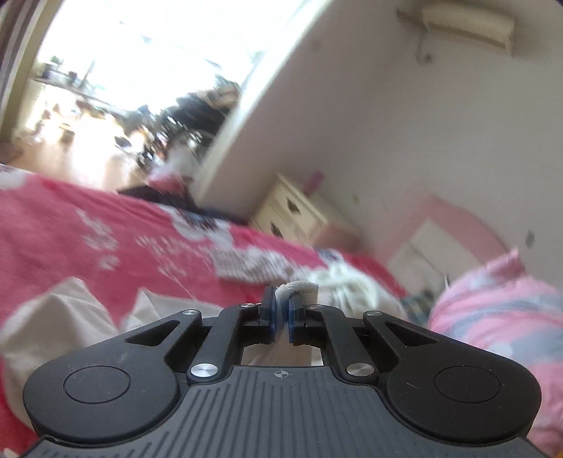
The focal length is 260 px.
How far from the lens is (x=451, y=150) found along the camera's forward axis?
1257 mm

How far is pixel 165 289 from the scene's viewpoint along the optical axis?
444 mm

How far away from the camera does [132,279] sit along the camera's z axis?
0.411 meters

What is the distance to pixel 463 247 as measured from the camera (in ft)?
3.513

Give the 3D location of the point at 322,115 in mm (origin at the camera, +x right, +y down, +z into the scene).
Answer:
(266, -793, 1662)

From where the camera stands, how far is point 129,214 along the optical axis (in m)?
0.544

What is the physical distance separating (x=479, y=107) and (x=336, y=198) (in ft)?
3.840

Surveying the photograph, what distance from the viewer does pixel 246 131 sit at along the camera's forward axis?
5.006 ft

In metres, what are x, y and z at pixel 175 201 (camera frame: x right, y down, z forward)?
(-0.682, -0.191, 1.555)

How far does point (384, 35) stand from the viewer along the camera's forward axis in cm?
145.5

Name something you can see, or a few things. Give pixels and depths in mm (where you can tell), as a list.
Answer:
- cream nightstand (295, 215): 1490 mm
- pink pillow (499, 317): 542 mm
- white garment (299, 290)

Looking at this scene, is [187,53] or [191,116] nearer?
[191,116]

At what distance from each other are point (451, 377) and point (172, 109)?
211.3cm

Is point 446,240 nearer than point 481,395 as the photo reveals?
No

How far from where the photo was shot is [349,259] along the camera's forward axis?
3.951ft

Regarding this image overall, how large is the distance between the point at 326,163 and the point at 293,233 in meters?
0.704

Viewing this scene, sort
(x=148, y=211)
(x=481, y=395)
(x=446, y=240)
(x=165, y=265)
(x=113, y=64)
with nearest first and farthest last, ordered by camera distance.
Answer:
(x=481, y=395)
(x=165, y=265)
(x=148, y=211)
(x=446, y=240)
(x=113, y=64)

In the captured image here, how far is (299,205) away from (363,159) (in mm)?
606
